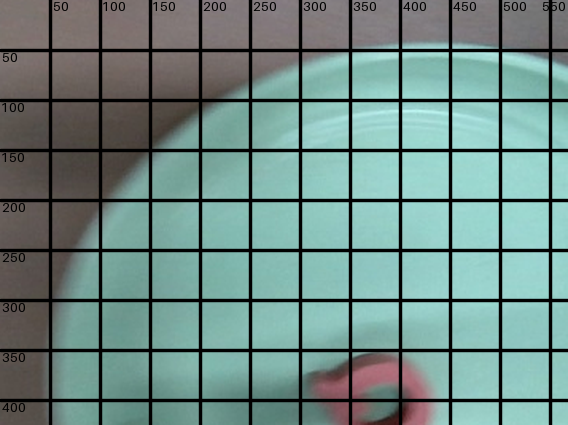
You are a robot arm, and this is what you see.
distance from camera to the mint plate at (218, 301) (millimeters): 185
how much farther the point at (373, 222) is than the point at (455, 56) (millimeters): 31
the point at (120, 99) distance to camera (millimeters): 176
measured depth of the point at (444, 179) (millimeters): 178
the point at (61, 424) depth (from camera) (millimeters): 168
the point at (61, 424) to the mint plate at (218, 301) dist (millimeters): 57
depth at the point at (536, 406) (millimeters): 195
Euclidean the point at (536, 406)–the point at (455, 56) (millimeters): 115
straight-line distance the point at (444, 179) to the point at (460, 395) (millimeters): 70
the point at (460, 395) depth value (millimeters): 194
